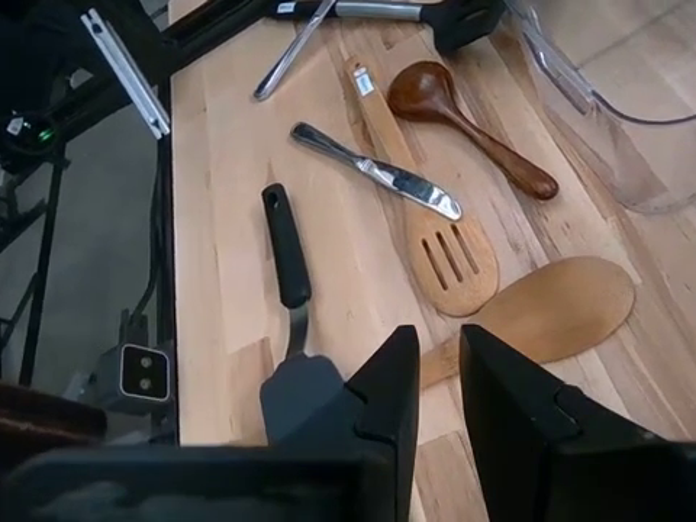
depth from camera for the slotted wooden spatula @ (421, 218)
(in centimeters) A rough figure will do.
Its depth is about 36 centimeters.
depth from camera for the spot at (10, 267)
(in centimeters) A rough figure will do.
Its depth is about 240 centimeters.
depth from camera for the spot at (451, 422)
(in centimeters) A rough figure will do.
Its depth is about 29 centimeters.
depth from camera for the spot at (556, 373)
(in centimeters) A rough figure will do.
Its depth is about 27 centimeters.
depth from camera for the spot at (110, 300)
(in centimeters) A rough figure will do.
Its depth is about 191 centimeters.
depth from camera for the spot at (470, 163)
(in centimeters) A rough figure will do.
Its depth is about 36 centimeters.
